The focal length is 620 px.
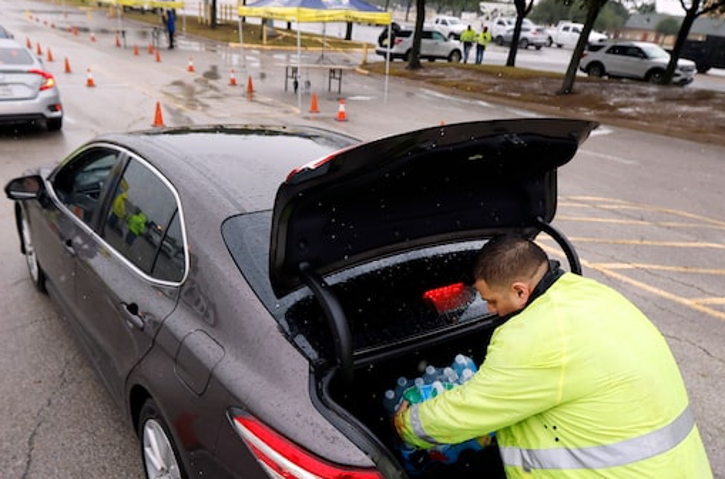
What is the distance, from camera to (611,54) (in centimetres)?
2738

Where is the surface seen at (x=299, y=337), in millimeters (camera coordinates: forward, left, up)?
(2186, 228, -354)

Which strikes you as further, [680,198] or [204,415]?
[680,198]

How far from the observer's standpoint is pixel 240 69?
23.2m

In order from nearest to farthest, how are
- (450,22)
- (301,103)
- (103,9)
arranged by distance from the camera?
(301,103)
(450,22)
(103,9)

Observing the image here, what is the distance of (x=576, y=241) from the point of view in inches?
289

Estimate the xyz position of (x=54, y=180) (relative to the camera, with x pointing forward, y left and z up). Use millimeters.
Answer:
(4201, 2146, 409)

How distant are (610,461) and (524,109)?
17989mm

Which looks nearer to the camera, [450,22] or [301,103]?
[301,103]

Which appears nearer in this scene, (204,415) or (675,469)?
(675,469)

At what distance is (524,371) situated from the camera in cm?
174

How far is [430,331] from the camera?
2.51 m

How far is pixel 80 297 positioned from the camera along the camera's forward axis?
3.46m

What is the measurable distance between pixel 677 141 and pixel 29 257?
1488 centimetres

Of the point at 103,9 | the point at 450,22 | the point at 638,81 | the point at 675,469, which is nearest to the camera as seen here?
the point at 675,469

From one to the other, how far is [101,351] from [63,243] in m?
0.97

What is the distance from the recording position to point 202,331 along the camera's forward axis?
7.73ft

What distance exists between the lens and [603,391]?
5.60ft

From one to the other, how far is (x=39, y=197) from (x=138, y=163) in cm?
140

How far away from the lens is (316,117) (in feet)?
48.8

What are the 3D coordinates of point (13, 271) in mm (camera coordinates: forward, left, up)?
(5317, 3133, -287)

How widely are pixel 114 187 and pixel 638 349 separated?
9.03ft

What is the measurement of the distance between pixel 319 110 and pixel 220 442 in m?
14.5
